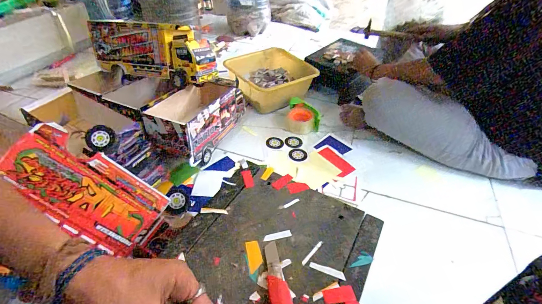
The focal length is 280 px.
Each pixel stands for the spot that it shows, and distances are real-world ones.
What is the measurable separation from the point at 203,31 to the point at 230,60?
71.2 cm

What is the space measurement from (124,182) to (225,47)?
103.4cm

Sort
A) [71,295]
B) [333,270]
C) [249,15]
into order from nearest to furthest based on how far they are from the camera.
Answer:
[71,295] → [333,270] → [249,15]

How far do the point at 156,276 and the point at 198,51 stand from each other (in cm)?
62.9

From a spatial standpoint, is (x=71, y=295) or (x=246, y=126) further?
(x=246, y=126)

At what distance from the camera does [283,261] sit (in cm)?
40.4

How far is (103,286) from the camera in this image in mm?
229

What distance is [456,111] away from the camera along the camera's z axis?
0.74m

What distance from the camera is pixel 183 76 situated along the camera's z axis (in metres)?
0.76

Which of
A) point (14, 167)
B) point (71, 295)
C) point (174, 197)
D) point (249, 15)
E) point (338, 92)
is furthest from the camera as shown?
point (249, 15)

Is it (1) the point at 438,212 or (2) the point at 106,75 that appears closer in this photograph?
(1) the point at 438,212

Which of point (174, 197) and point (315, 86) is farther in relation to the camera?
point (315, 86)

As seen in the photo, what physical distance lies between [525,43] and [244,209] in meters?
0.70

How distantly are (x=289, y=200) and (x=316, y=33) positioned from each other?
1.26 meters

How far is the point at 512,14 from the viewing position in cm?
59.9

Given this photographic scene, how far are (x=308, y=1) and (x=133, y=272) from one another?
5.326 ft

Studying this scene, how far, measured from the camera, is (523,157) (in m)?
0.71

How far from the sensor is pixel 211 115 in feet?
2.42

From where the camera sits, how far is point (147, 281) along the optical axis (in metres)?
0.24

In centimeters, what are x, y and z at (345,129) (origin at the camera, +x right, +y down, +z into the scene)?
(25.0, -7.5, 94.0)

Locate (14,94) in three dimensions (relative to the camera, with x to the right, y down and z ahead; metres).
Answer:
(-0.977, -0.220, 1.069)

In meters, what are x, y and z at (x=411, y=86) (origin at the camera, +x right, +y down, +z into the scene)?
(0.401, -0.186, 0.802)

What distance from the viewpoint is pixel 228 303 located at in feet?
1.18
